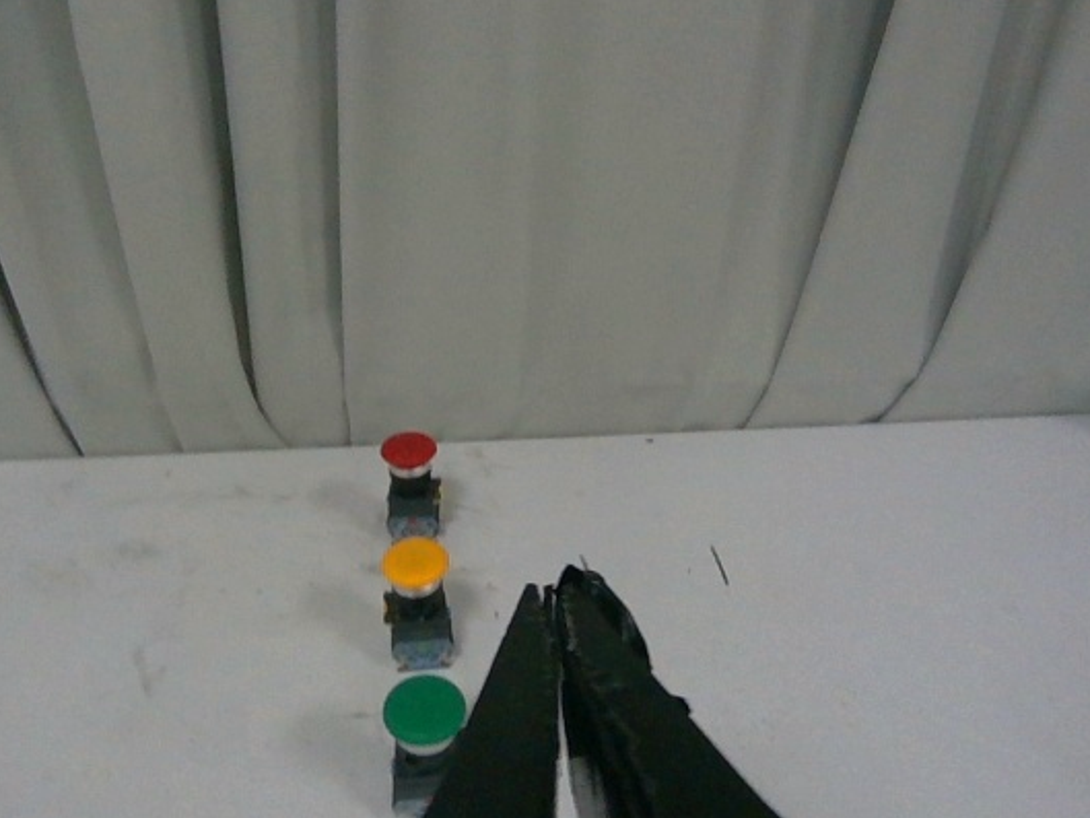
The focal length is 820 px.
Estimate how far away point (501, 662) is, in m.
0.08
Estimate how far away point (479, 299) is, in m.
0.60
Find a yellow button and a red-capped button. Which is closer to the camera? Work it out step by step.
Yellow button: at (415, 565), depth ≈ 45.8 cm
Red-capped button: at (411, 448), depth ≈ 56.0 cm
Compare the depths: 45.8 < 56.0
Answer: yellow button
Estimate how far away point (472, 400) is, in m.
0.66
